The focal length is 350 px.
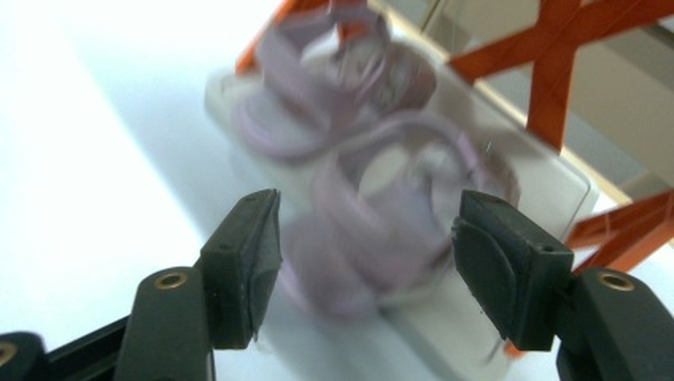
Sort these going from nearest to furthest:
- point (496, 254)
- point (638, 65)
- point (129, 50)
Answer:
point (496, 254) → point (129, 50) → point (638, 65)

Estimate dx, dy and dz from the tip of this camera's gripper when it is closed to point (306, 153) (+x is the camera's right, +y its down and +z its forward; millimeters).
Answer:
(-27, -28, 89)

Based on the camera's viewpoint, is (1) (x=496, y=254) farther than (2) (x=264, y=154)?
No

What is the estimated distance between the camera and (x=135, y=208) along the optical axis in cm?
16.7

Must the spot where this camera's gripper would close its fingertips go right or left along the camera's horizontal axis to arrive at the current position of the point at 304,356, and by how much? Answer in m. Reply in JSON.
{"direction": "left", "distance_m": 0.023}

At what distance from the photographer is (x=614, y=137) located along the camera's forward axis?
1.301 meters

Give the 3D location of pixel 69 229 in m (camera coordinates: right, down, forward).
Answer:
(-0.118, 0.017, 0.151)

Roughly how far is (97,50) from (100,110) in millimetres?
59

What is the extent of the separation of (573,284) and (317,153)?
16.1 centimetres

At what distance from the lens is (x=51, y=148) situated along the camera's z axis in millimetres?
172

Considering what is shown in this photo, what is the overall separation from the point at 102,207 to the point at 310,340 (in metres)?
0.116

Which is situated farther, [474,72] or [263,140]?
[474,72]

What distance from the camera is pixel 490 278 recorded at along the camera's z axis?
0.083 meters

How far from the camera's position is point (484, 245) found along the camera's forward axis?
0.279 ft

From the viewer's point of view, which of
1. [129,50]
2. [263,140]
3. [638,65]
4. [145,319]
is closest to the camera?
[145,319]

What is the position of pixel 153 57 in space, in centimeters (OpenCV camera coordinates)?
(-12.6, -9.2, 23.7)

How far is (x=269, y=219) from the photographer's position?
86 mm

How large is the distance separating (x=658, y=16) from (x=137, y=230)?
0.367 metres

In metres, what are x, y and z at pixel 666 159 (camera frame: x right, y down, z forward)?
(1.173, -0.110, 1.220)

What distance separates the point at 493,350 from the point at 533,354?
0.036 meters

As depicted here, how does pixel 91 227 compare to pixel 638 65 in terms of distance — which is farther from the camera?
pixel 638 65

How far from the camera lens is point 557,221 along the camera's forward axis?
259 mm

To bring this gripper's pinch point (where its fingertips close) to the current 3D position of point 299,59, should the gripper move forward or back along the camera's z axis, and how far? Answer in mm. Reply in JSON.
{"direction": "forward", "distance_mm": 53}

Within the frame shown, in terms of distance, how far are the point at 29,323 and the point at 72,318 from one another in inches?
0.50

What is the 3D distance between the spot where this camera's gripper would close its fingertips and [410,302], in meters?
0.083

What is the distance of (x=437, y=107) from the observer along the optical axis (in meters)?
0.309

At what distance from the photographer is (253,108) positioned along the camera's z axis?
0.197 metres
